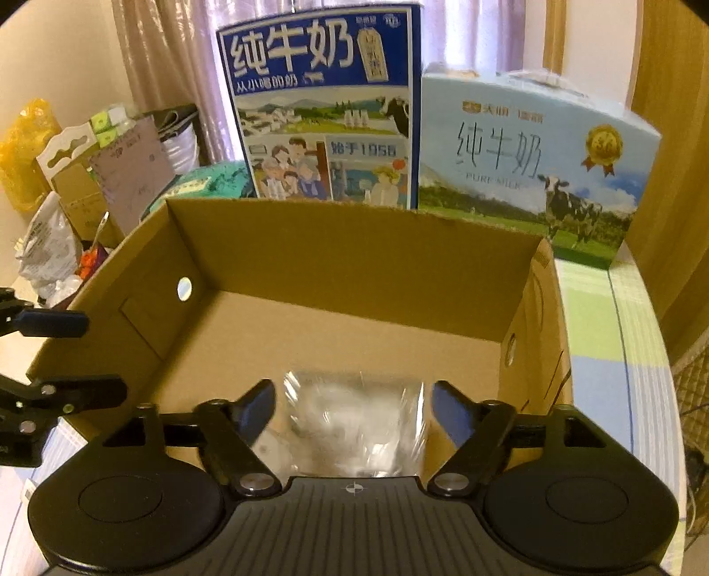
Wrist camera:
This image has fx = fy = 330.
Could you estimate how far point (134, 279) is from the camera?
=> Somewhere near 255mm.
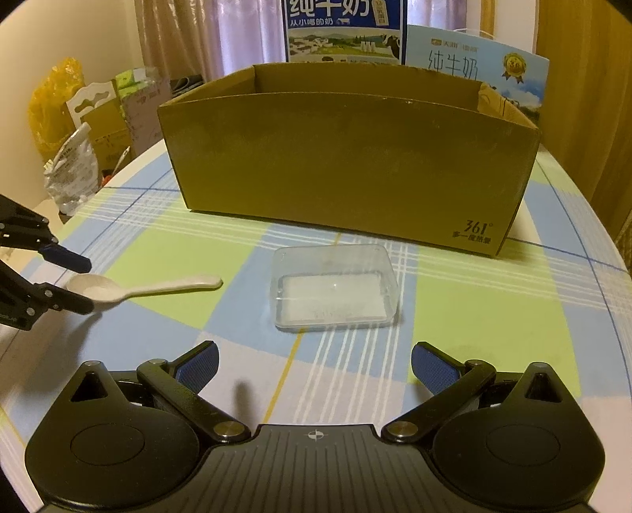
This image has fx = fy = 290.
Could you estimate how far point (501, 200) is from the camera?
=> Somewhere near 202mm.
